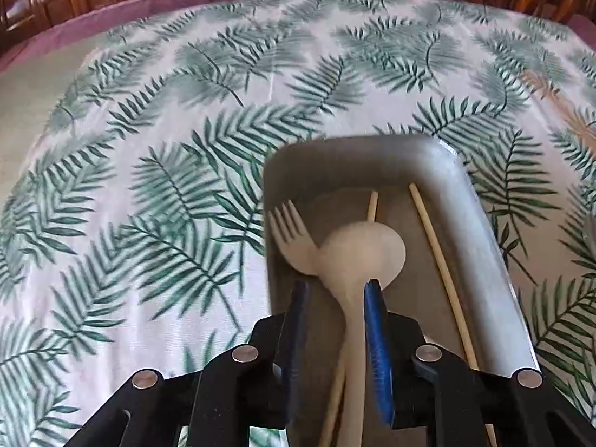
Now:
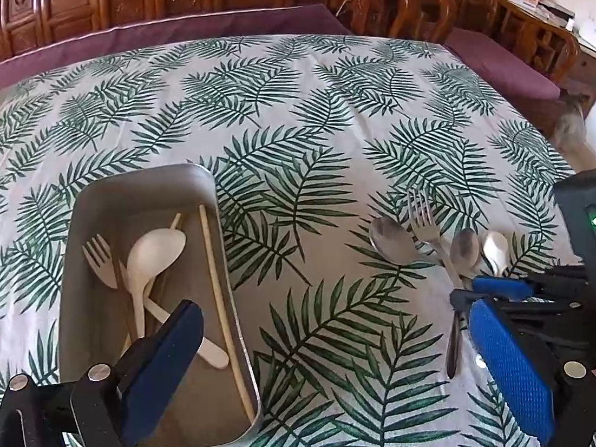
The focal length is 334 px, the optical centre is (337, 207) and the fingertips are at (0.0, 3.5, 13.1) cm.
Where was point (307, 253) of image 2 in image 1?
[528, 248]
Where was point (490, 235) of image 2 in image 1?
out of view
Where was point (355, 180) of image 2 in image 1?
[551, 169]
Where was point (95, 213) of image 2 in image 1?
[278, 183]
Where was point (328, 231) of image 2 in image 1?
[542, 224]
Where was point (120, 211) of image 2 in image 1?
[311, 185]
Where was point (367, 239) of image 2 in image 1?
[575, 235]
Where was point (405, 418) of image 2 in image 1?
out of view
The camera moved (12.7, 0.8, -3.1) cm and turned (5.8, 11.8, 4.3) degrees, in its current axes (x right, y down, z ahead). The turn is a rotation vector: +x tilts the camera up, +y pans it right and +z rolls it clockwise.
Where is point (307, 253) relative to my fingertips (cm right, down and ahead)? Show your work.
Same point in image 1: (528, 248)
Lens distortion: too large to triangulate
Estimated depth ≈ 27.8 cm
Right of the camera = (x - centre x) × depth / focal length = (307 - 337) × 27.8 / 334 = -2.5 cm
Down from the camera = (y - centre y) × depth / focal length = (253 - 207) × 27.8 / 334 = 3.8 cm
From the fingertips = (right, down, depth) - fingertips = (-2.5, 3.8, 27.8) - (0.0, 3.5, 13.1) = (-2.5, 0.3, 14.7) cm
Between the fingers? no
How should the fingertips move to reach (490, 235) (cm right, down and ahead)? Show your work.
Same point in image 1: out of view, so can't triangulate
Estimated depth ≈ 30.5 cm
Right of the camera ≈ 15.2 cm
Down from the camera ≈ 2.8 cm
From the fingertips = (right, down, depth) - fingertips = (15.2, 2.8, 30.5) - (0.0, 3.5, 13.1) = (15.2, -0.7, 17.4) cm
Between the fingers? no
